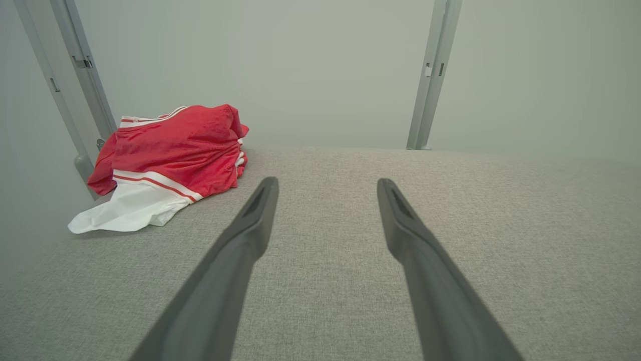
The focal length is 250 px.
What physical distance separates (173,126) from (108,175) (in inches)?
5.69

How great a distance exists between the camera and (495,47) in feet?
2.185

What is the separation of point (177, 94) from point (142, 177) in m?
0.541

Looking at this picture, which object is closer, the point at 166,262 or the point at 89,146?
the point at 166,262

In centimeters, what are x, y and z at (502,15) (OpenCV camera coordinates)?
(47.2, -41.0, 62.8)

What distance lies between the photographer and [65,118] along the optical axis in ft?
2.069

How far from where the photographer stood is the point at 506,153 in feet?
2.662

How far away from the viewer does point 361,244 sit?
0.259m

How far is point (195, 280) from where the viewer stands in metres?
0.061

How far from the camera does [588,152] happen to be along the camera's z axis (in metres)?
0.803

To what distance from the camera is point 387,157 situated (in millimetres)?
446

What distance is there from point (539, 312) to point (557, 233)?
126 millimetres

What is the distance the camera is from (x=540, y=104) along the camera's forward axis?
0.733 meters

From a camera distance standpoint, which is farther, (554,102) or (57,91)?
(554,102)

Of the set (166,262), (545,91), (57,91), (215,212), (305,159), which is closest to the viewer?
(166,262)

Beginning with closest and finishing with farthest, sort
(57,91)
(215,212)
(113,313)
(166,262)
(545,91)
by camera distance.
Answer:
(113,313), (166,262), (215,212), (57,91), (545,91)

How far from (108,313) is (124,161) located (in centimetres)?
19.5

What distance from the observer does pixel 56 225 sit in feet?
1.984

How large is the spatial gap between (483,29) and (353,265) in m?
0.743

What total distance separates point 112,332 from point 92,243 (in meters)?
0.127

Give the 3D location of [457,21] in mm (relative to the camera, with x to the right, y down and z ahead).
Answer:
(357, -395, 640)

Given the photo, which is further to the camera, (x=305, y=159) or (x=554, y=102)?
(x=554, y=102)

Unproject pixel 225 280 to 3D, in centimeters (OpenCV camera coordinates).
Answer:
(-2.6, 2.9, 6.4)
